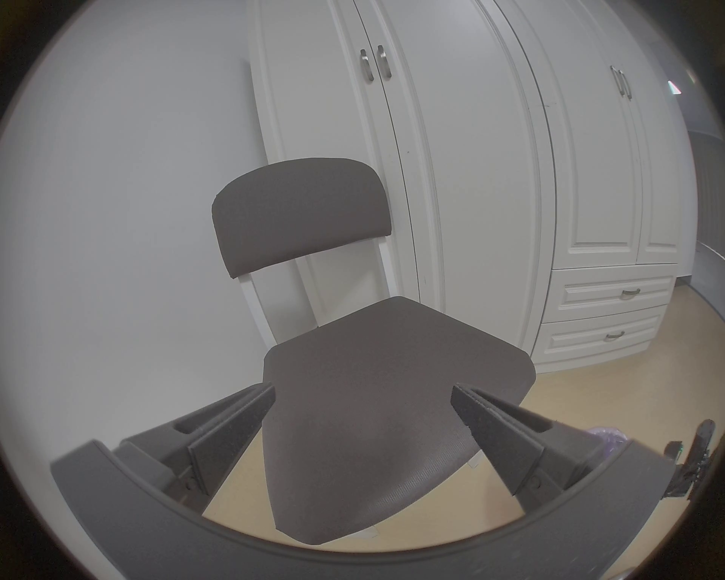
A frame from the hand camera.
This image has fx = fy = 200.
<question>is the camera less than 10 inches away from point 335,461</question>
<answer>yep</answer>
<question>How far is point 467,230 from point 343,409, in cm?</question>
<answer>48.3</answer>
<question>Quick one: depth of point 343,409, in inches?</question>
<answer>9.1</answer>
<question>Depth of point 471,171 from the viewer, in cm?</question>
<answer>38.9</answer>
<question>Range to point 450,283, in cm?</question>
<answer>53.2</answer>
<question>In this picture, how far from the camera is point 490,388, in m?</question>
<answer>0.206</answer>
